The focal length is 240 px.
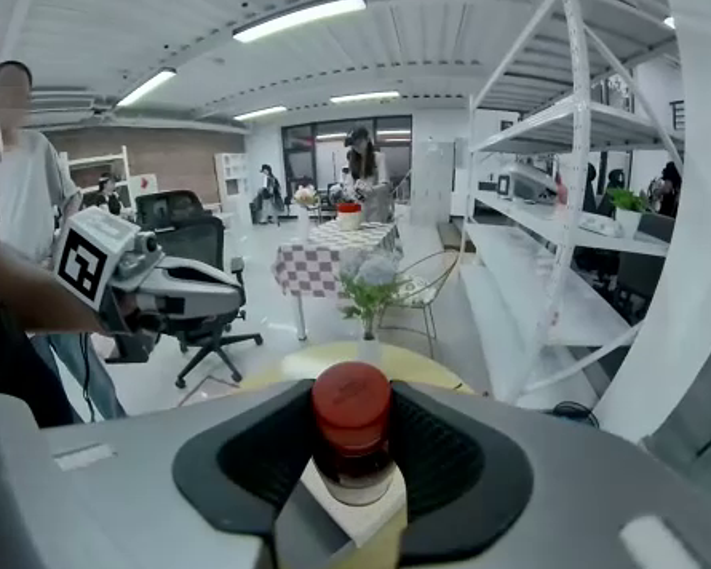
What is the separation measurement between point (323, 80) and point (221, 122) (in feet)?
9.026

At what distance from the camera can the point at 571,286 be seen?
111.0 cm

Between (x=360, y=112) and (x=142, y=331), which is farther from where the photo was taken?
(x=360, y=112)

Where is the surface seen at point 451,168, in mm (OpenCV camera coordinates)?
(1981, -2346, 4401)

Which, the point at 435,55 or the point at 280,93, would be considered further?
the point at 280,93

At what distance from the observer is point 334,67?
9.134 ft

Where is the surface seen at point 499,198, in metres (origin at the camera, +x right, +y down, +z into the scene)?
(1.018, -0.585, 1.483)

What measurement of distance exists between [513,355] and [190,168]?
234.23 inches

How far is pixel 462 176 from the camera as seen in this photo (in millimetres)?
4453

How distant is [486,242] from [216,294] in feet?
6.904

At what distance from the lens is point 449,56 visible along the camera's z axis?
2317 millimetres

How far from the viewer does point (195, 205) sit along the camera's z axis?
0.993 meters

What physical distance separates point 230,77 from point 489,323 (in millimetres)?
4599

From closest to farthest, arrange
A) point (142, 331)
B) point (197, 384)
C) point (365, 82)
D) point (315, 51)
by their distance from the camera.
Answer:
1. point (142, 331)
2. point (197, 384)
3. point (315, 51)
4. point (365, 82)

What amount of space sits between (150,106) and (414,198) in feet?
18.268

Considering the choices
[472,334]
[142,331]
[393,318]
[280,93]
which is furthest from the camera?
[280,93]

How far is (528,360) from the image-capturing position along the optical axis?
82.0 centimetres

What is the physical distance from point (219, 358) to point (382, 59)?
4.051 meters

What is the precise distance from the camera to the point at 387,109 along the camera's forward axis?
409.6 cm

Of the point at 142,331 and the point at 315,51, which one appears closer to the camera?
the point at 142,331

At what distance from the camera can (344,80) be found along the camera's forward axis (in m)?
3.008

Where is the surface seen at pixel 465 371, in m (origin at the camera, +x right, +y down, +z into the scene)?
(0.722, 0.584, 1.486)

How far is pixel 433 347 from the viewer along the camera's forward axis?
1704 millimetres
